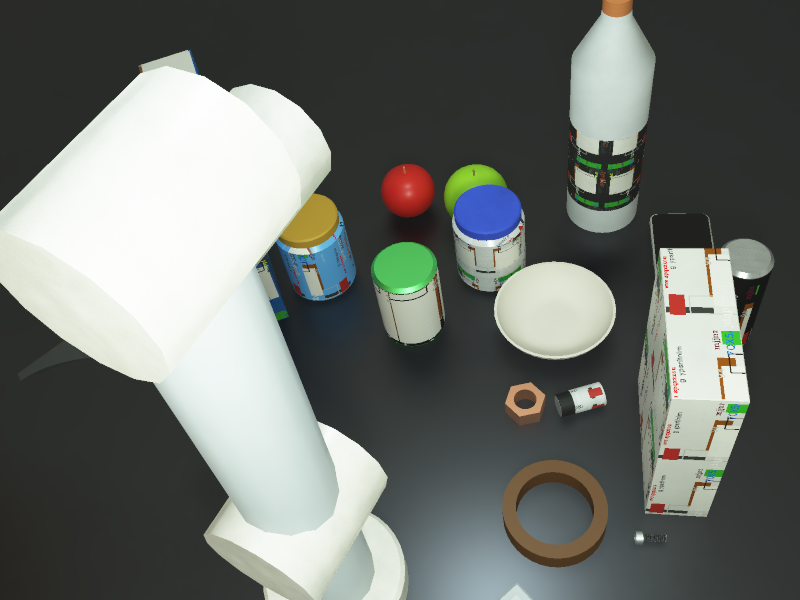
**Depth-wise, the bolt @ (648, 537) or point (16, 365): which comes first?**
the bolt @ (648, 537)

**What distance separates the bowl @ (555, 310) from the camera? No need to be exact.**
about 1014 mm

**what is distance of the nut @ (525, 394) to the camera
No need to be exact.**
about 945 mm

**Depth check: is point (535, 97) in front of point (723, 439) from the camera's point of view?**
no

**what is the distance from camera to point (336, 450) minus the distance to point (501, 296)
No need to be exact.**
about -319 mm

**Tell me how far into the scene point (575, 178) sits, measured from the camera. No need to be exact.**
about 1035 mm

